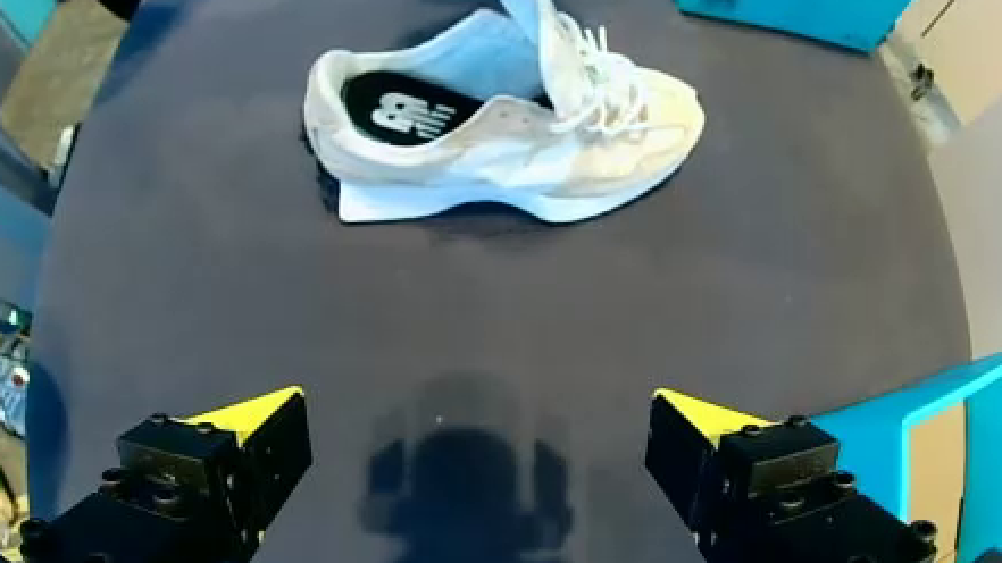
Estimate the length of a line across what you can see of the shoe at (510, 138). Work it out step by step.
Real span ≈ 15.0 cm
Edges: (459, 22), (547, 222)
Apparent span = √((547 - 459)² + (222 - 22)²) = 219 px
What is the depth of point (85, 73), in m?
1.36
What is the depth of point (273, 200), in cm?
35.1
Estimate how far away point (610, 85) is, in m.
0.29
